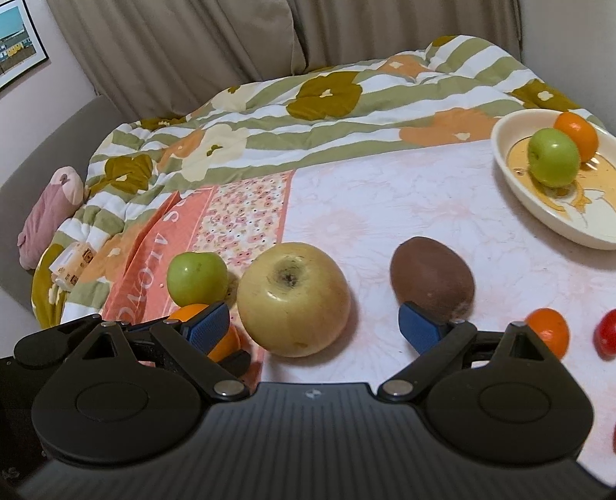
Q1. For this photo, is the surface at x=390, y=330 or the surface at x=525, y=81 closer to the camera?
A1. the surface at x=390, y=330

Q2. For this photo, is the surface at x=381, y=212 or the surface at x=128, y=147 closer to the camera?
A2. the surface at x=381, y=212

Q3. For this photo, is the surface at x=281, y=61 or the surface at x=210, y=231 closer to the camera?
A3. the surface at x=210, y=231

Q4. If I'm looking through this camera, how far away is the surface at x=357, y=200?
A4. 26.5 centimeters

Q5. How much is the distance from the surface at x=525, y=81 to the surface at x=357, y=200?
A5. 84.8 centimeters

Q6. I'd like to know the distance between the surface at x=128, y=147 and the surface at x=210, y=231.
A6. 105.1 centimeters

